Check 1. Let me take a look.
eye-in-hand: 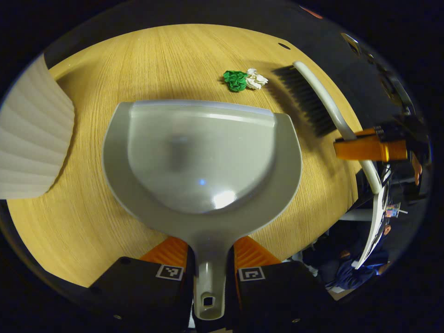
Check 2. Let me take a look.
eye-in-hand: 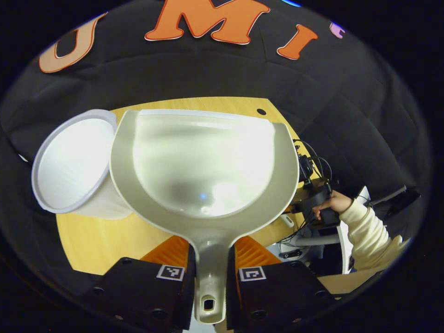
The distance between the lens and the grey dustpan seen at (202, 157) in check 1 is 6.2 inches.
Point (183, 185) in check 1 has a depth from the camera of 5.8 inches.
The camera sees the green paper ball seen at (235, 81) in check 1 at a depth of 7.1 inches.
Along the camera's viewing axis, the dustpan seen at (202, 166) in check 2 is 6.5 inches out.
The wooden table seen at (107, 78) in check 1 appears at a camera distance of 5.7 inches.
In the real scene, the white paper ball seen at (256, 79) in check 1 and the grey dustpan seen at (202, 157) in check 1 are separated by 6.7 inches, point to point.
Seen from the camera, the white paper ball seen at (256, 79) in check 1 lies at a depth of 7.6 inches.
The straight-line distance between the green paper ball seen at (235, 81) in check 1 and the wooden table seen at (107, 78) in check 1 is 8.2 inches.
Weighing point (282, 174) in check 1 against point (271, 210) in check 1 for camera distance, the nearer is point (271, 210) in check 1.
